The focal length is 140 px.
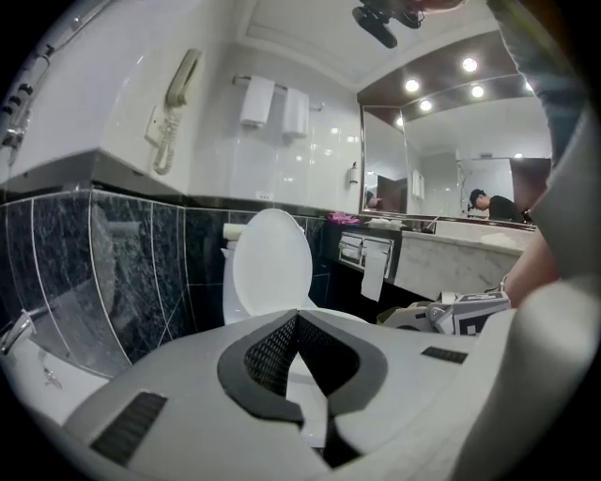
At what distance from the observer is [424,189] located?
3.147 ft

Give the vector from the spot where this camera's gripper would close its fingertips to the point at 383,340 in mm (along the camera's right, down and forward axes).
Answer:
(36, -1, -52)

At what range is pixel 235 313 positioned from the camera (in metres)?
0.526

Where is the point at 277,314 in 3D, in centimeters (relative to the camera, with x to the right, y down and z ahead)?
(-1.6, 5.6, 9.8)

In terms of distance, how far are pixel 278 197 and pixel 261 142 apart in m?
0.337

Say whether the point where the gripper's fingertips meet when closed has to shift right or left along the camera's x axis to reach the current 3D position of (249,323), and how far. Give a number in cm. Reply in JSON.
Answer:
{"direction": "left", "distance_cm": 4.1}

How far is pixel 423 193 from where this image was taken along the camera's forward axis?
0.976 m

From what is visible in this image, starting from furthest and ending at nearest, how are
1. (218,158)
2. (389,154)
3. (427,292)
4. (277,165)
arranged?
1. (389,154)
2. (277,165)
3. (218,158)
4. (427,292)

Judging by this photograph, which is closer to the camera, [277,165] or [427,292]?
[427,292]

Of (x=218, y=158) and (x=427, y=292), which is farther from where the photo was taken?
(x=218, y=158)

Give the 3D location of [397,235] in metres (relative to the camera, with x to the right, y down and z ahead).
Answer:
(0.399, -0.016, 0.510)

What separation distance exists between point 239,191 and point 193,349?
765 millimetres

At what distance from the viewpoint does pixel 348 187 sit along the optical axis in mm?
1021

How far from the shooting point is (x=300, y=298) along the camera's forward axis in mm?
631

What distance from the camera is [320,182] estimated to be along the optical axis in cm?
90.6

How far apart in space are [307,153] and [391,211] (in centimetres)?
79.0

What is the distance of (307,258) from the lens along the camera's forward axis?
66.6 centimetres

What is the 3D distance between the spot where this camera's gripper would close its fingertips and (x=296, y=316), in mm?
17

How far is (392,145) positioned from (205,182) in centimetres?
142.7

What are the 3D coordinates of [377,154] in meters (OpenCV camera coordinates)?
(0.659, -0.722, 1.015)

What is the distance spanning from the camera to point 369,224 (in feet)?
2.955

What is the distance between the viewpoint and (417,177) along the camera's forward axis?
2.974 feet

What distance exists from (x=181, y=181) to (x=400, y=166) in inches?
58.24

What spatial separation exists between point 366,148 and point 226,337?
1417mm

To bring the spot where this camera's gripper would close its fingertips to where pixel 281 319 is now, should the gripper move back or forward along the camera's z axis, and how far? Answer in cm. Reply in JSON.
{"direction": "back", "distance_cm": 2.1}

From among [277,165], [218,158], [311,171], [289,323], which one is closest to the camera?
[289,323]

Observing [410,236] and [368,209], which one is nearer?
[410,236]
